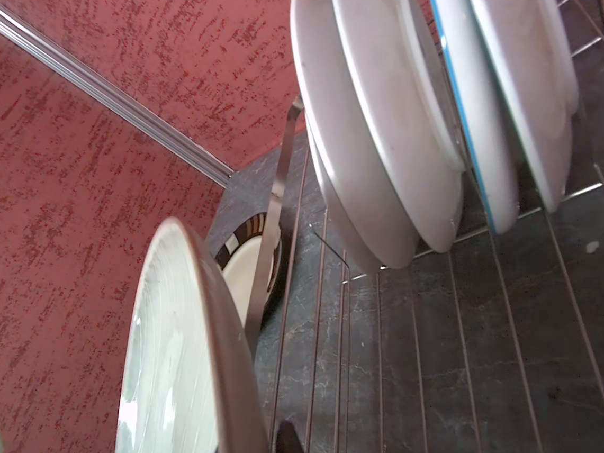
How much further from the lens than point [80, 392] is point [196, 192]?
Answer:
23.3 cm
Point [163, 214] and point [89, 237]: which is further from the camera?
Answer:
Point [163, 214]
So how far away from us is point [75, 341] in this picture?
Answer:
62.5 cm
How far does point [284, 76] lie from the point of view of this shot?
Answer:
60.1 cm
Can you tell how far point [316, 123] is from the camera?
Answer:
18.7 cm
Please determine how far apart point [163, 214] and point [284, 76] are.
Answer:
39.6 cm
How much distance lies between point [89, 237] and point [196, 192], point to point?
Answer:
26.4 cm
